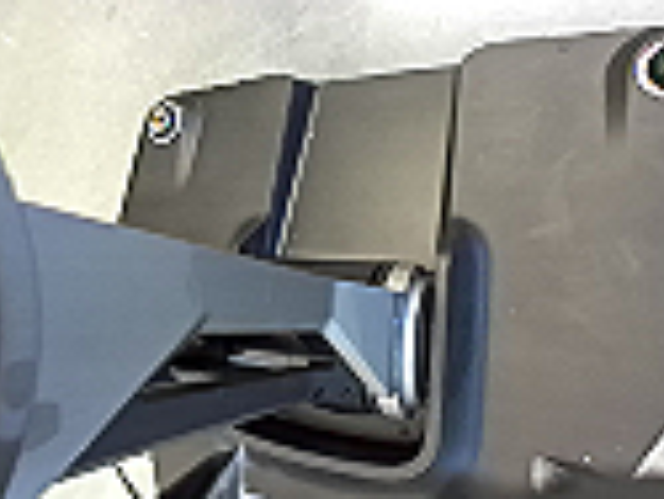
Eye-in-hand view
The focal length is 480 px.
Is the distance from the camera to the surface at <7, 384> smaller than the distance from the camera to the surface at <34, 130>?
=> Yes
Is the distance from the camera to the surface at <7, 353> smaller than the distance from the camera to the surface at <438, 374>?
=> Yes
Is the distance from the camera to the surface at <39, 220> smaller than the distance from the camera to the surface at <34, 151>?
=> Yes
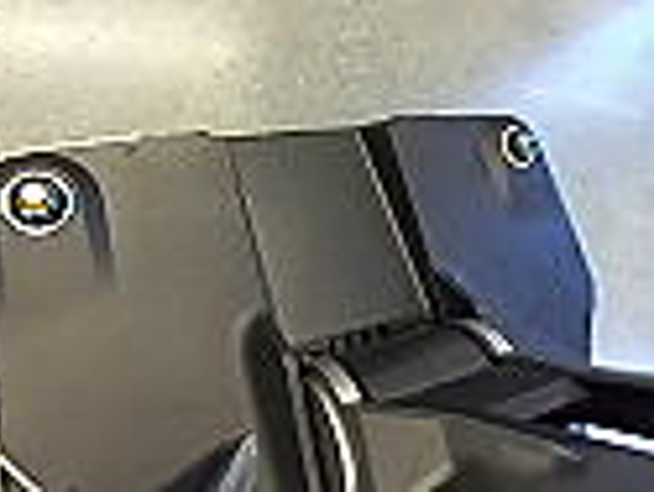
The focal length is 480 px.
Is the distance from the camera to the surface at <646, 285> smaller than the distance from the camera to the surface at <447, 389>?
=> No
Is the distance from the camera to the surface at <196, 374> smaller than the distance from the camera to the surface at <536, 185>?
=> Yes
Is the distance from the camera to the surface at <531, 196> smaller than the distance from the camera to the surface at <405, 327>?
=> No
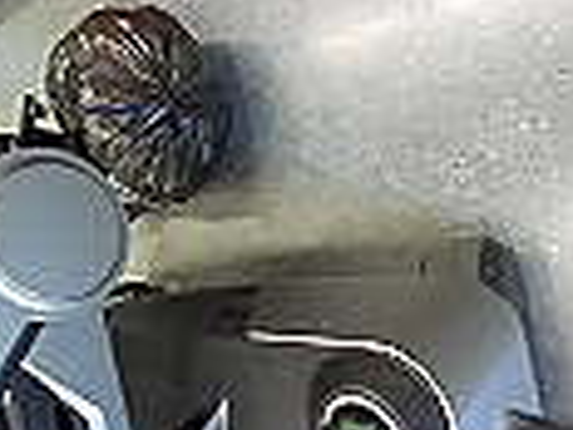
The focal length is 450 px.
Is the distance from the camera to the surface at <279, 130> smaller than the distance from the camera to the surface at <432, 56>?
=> No
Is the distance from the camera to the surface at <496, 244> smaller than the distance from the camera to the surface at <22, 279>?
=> No
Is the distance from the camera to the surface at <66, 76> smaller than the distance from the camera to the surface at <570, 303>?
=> No
